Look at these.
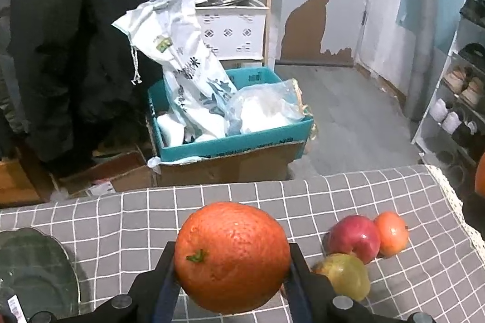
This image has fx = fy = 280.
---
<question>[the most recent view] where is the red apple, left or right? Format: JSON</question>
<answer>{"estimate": "right"}</answer>
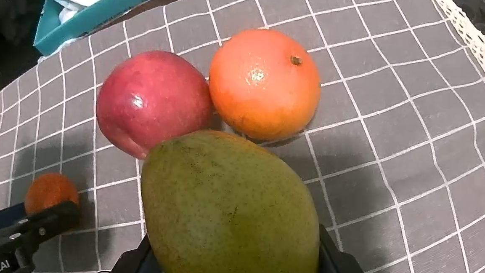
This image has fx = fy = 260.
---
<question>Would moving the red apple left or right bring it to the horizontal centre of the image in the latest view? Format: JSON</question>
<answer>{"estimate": "right"}</answer>
